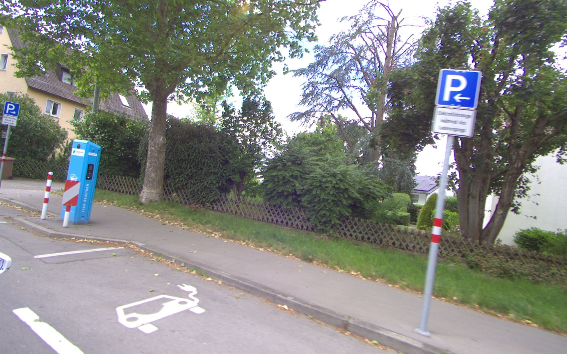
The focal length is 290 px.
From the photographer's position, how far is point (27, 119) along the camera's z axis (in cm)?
1527

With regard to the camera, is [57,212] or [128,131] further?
[128,131]

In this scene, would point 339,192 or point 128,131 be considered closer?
point 339,192

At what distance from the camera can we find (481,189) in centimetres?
995

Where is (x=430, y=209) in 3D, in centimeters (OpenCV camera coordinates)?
(1017, 165, 2031)

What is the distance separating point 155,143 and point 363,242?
753 cm

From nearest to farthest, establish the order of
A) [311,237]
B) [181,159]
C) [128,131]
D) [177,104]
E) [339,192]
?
[311,237] < [339,192] < [181,159] < [128,131] < [177,104]

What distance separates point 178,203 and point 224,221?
4091 mm

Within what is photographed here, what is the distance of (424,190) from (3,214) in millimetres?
38711

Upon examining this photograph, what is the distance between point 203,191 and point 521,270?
10400 millimetres

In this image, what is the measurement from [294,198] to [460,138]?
7566 mm

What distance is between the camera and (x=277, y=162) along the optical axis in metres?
10.6

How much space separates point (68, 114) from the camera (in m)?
24.4

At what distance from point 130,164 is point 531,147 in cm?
1511

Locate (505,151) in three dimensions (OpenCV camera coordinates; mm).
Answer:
(8741, -1261, 11538)

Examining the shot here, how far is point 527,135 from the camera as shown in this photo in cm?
1057

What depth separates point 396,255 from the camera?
772 centimetres

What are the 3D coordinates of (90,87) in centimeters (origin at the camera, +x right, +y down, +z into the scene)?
(-928, -449, 1389)

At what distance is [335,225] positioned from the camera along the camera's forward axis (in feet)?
34.2

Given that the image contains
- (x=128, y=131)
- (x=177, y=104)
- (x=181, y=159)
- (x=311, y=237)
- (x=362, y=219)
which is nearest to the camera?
(x=311, y=237)

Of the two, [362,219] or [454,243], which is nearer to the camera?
[454,243]

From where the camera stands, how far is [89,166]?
20.7 ft

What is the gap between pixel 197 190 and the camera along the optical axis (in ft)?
37.1
